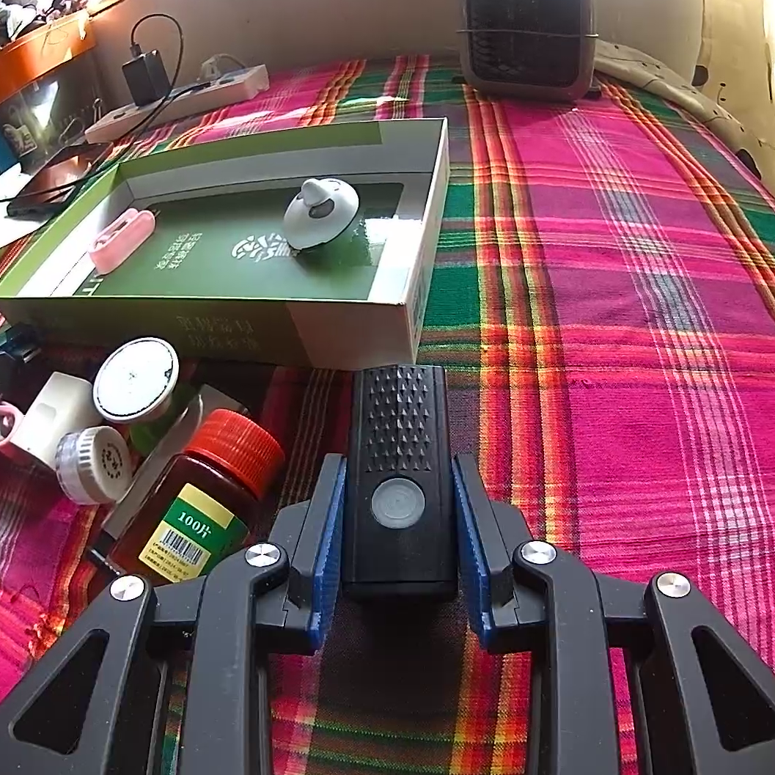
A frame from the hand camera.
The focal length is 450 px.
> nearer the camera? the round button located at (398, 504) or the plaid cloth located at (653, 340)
The round button.
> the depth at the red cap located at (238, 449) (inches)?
Roughly 4.7 in.
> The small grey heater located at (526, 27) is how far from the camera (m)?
Roughly 0.284 m.
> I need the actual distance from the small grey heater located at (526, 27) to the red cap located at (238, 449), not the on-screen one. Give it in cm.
Roughly 36.8 cm.
